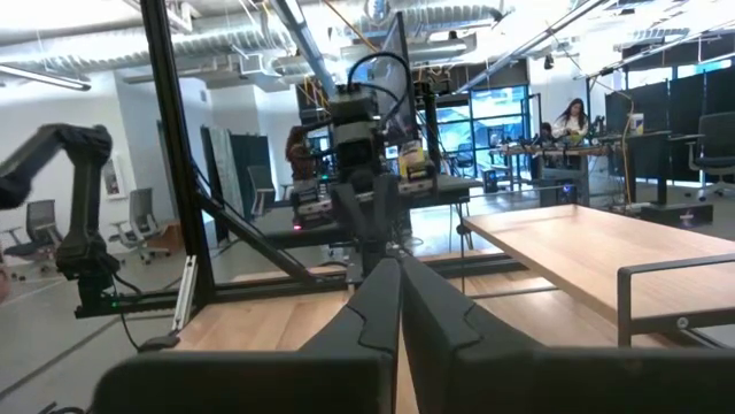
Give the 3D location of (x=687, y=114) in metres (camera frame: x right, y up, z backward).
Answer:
(3.442, 1.033, -3.969)

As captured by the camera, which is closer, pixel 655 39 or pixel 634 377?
pixel 634 377

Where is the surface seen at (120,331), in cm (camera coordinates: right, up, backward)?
(-49.8, -24.4, -74.8)

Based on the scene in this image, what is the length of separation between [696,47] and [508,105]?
210.4 centimetres

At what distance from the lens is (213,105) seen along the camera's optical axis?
463.5 centimetres

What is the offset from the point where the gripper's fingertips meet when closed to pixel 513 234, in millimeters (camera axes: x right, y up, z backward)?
(184, -12, -382)

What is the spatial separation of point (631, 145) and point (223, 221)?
4.540 meters

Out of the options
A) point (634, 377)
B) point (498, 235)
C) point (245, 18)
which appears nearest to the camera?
point (634, 377)

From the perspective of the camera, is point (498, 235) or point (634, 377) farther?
point (498, 235)

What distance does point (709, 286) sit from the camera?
0.271 metres

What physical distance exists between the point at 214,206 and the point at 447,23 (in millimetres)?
3913

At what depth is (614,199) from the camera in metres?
4.094

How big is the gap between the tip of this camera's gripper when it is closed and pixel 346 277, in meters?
0.679

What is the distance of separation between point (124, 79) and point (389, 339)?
17.481 feet

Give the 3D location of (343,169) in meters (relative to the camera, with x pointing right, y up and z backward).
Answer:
(-0.028, 0.051, -0.463)

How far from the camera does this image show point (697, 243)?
1.208 feet

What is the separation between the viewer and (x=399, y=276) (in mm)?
90

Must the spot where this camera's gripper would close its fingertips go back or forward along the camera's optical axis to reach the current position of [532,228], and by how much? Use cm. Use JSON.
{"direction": "forward", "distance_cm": 39.8}

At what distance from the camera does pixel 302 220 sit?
477mm

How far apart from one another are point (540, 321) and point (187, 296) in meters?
0.613

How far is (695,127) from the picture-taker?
3.921 metres

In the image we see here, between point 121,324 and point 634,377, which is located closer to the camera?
point 634,377

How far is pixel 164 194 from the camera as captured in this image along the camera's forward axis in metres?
4.544

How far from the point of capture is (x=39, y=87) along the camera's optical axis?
13.259 ft

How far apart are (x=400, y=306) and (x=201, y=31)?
14.093 feet

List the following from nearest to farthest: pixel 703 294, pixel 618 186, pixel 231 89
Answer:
pixel 703 294 < pixel 618 186 < pixel 231 89

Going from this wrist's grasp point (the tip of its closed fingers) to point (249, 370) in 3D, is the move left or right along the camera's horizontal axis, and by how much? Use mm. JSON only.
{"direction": "left", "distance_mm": 22}
